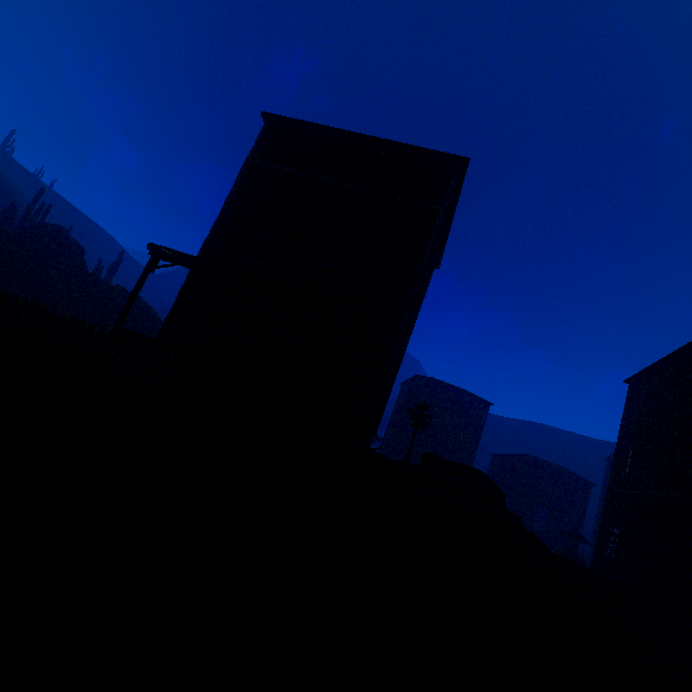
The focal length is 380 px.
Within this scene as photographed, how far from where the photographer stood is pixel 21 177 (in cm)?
6909

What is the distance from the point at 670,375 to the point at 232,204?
20011mm

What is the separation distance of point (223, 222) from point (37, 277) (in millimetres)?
18587

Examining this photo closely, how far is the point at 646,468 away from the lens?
16.4 meters

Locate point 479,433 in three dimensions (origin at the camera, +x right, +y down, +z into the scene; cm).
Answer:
(1358, 888, 3864)

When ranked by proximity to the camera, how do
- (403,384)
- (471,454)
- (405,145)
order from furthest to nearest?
(403,384), (471,454), (405,145)

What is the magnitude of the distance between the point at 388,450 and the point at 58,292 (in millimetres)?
31666

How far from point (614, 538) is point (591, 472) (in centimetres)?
6374

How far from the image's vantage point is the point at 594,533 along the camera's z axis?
4202 centimetres

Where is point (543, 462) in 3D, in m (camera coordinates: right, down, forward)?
(20.80, 12.31, 39.97)

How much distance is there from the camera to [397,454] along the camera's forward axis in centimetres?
3775

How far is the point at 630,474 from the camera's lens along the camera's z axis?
58.1ft

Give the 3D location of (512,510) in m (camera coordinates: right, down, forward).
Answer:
(16.83, 16.60, 38.29)

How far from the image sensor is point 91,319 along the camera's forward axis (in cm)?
2542

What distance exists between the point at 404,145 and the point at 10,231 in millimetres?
28157

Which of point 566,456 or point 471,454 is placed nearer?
point 471,454

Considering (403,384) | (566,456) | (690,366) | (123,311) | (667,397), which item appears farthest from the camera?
(566,456)

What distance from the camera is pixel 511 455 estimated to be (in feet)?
130

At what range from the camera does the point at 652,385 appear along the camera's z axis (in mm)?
18264

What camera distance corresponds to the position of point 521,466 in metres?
39.4

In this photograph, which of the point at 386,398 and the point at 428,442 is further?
the point at 428,442

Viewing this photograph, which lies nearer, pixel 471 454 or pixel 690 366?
pixel 690 366

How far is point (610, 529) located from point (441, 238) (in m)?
16.2
